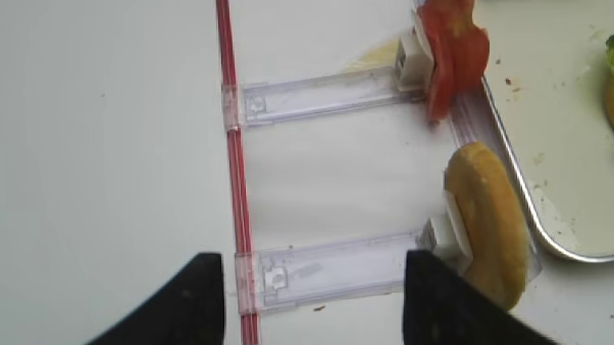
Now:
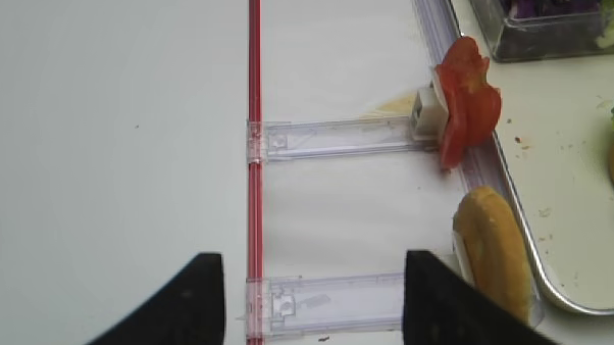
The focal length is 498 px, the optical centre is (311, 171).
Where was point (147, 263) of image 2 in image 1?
[130, 246]
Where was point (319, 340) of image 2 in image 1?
[314, 310]
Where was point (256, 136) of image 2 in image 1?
[232, 101]
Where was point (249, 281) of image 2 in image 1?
[238, 256]
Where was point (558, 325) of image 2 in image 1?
[556, 273]
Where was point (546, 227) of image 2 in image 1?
[540, 173]
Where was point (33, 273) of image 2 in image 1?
[13, 266]
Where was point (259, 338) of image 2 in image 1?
[253, 313]
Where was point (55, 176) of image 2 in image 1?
[24, 161]
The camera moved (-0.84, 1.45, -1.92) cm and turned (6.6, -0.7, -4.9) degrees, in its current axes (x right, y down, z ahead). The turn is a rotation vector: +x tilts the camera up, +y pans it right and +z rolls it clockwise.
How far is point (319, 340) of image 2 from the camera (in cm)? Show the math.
In image 1: (314, 310)
Lens distortion: small
Without the rotation = (314, 310) rotated by (-6.6, 0.7, 4.9) degrees = (305, 374)
Parallax in y = 374 - 340 = 34 px
Pixels from centre = 374 - 171 = 203 px
Depth = (focal length · move down - pixels from centre · move ahead) / parallax = (498 · 1.45 - 203 · (-1.92)) / 34 = (722.1 - (-389.76)) / 34 = 1111.86 / 34 = 32.7 cm
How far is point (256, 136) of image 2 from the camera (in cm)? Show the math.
In image 1: (232, 101)
Lens distortion: small
Without the rotation = (232, 101) rotated by (-6.6, 0.7, 4.9) degrees = (243, 153)
Parallax in y = 153 - 136 = 17 px
Pixels from centre = 153 - 171 = -18 px
Depth = (focal length · move down - pixels from centre · move ahead) / parallax = (498 · 1.45 - (-18) · (-1.92)) / 17 = (722.1 - 34.56) / 17 = 687.54 / 17 = 40.4 cm
